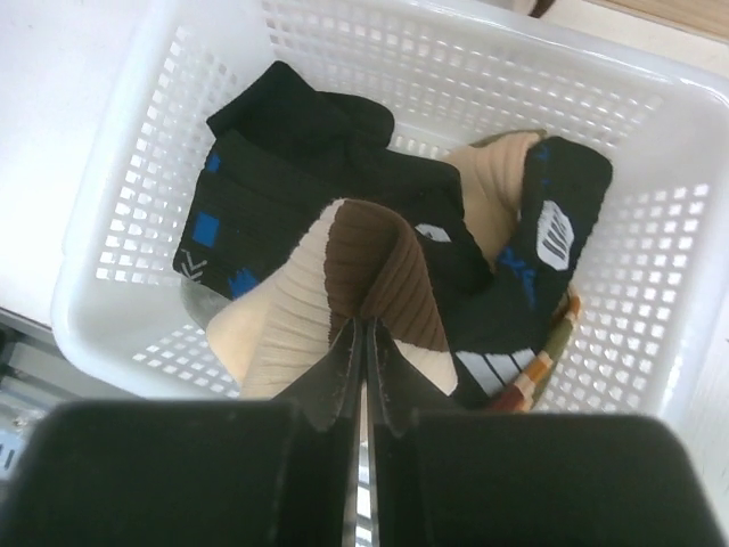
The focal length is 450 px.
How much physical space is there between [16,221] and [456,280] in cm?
36.5

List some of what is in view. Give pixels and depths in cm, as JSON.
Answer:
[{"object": "sock", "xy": [370, 274], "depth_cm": 15.9}, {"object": "basket", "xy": [148, 80], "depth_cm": 26.0}]

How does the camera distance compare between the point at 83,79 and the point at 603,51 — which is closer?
the point at 603,51

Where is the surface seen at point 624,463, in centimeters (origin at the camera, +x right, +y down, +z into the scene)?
(1.8, 1.4, 3.1)

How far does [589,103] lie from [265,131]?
21.0cm

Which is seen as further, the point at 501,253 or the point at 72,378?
the point at 72,378

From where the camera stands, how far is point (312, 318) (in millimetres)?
161

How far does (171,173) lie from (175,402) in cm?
29.9

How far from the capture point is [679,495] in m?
0.031

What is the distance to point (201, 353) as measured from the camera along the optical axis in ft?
0.954

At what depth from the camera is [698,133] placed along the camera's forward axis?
0.250m

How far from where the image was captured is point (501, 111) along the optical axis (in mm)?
300

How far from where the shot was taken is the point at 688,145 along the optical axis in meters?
0.258

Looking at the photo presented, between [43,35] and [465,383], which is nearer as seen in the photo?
[465,383]

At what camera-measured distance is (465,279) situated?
275 mm

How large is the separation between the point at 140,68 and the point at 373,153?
6.07 inches

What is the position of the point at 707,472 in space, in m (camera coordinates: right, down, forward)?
(0.269, 0.160, 0.350)

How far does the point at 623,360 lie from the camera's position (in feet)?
0.870
